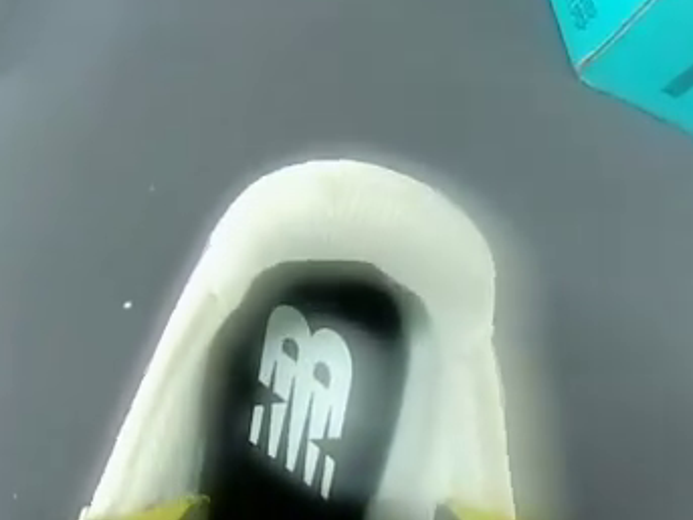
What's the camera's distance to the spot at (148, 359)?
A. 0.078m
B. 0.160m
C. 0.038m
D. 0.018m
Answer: B. 0.160m
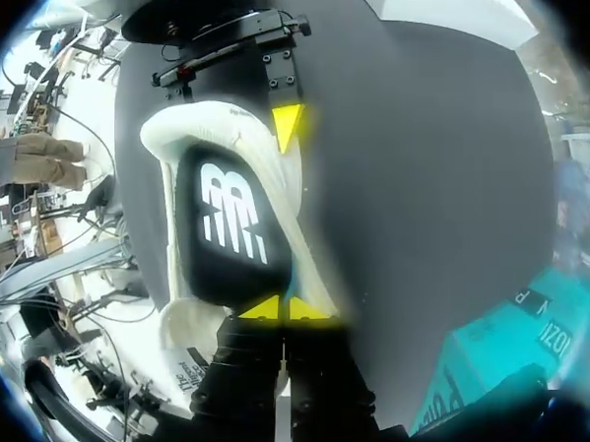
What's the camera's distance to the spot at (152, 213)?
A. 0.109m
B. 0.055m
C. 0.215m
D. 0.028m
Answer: C. 0.215m
